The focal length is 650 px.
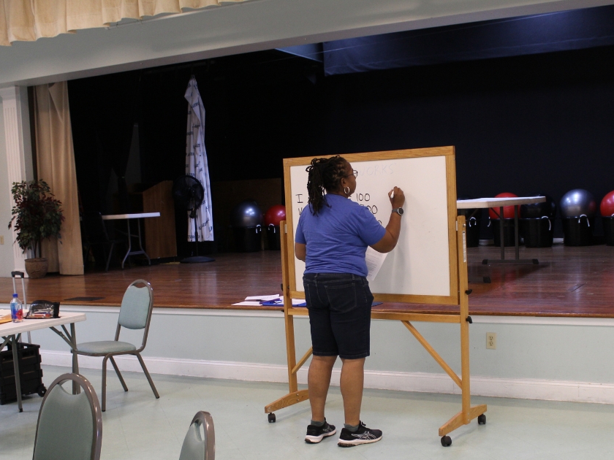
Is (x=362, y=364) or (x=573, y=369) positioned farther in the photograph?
(x=573, y=369)

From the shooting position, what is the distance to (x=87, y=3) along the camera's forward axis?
5400mm

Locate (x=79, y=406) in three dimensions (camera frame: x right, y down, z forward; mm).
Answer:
(-642, 499, 1864)

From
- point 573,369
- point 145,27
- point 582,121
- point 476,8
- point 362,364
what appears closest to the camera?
point 362,364

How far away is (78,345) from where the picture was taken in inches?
163

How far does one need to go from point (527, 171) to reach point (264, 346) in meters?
6.35

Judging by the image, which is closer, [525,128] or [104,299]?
[104,299]

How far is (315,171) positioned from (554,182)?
717 centimetres

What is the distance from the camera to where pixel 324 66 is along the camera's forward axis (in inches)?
409

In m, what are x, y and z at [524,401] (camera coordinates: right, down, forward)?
(1.24, 0.98, 3.69)

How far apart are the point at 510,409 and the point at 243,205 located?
6.97 m

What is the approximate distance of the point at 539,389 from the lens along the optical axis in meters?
3.69

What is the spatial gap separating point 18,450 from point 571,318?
3.03 metres

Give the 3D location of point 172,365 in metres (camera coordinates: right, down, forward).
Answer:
(-0.98, 0.99, 4.79)

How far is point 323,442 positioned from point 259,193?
25.7 feet

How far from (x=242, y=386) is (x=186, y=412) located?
588 mm

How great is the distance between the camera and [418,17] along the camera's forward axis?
5335mm

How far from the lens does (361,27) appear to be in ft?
18.2

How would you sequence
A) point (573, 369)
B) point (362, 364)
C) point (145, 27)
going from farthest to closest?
point (145, 27), point (573, 369), point (362, 364)

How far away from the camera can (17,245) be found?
313 inches

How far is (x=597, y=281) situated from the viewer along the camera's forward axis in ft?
16.6

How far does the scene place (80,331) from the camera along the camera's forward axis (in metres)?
5.30

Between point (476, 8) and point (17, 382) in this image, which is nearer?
point (17, 382)
